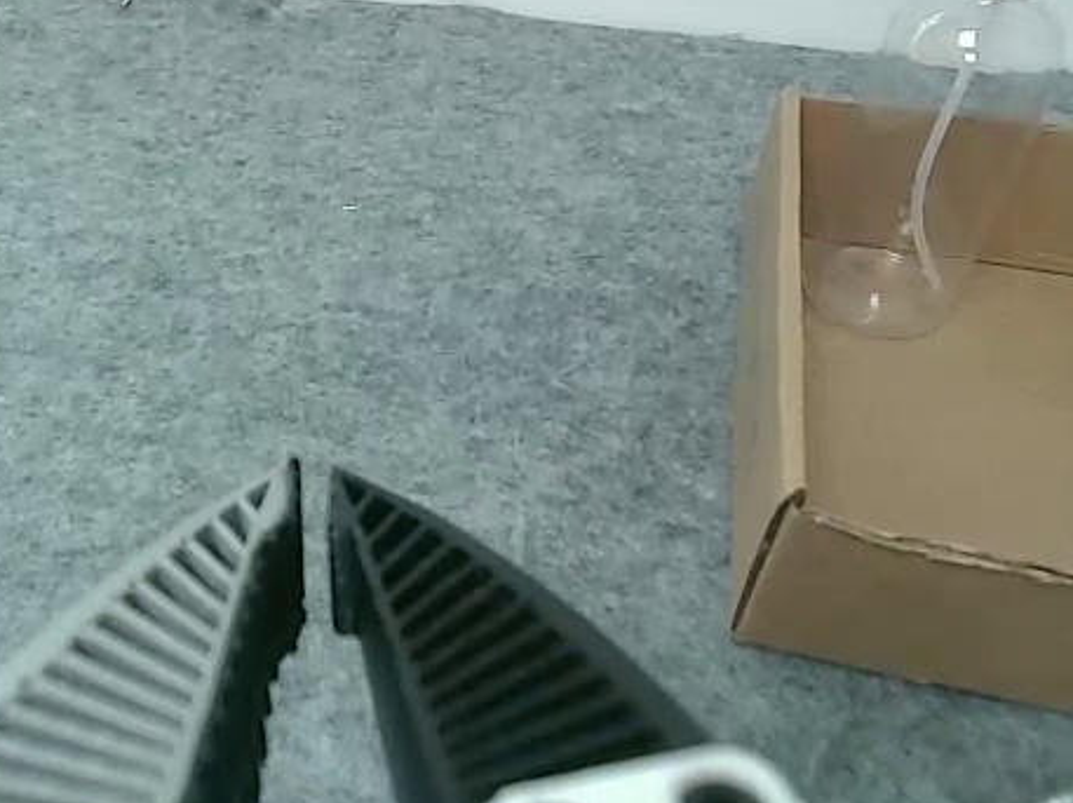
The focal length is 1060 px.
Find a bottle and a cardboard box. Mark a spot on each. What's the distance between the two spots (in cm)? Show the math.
Bottle: pixel (952, 97), depth ≈ 26.0 cm
Cardboard box: pixel (952, 501), depth ≈ 26.6 cm
Difference in the image plane ≈ 10.0 cm
Depth difference = 26.6 − 26.0 = 0.6 cm
Straight-line distance = √(difference in the image plane² + depth difference²) = √(10.0² + 0.6²) = 10.0 cm
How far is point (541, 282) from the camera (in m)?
0.33
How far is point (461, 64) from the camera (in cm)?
42.7
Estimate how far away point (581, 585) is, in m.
0.25
